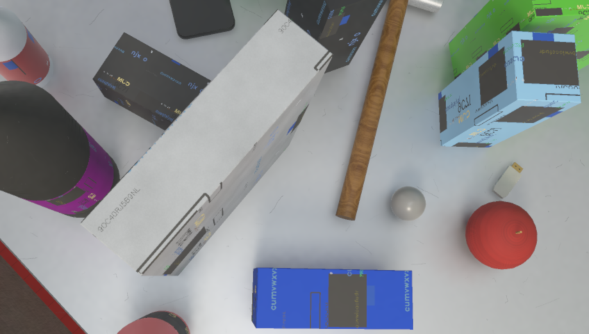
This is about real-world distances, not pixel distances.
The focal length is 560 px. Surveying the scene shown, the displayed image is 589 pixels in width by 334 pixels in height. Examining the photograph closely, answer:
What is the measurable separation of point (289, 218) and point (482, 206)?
0.236 metres

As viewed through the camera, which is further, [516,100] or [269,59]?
[516,100]

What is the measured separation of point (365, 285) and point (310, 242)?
120 millimetres

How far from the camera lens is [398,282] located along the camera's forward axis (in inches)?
23.43

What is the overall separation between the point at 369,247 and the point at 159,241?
37.5 centimetres

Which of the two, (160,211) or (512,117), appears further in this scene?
(512,117)

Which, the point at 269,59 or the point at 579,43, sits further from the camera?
the point at 579,43

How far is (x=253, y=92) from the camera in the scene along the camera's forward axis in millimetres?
405

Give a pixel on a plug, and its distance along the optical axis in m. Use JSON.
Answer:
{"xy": [507, 180], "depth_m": 0.732}

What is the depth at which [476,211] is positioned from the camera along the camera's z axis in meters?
0.682

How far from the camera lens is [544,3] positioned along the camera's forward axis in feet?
1.851

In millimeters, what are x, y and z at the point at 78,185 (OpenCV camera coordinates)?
(-203, 17, 529)

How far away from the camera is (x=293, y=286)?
0.581 metres

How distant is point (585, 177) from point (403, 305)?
344mm

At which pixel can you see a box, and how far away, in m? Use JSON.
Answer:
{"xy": [148, 81], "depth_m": 0.638}

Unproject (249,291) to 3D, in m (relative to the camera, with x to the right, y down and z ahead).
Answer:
(-0.054, 0.149, 0.673)

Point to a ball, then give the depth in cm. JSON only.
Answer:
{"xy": [408, 203], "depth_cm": 67.4}

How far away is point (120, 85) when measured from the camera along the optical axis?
24.93 inches

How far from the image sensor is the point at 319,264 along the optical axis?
68.9 cm

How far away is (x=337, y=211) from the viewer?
68.6cm
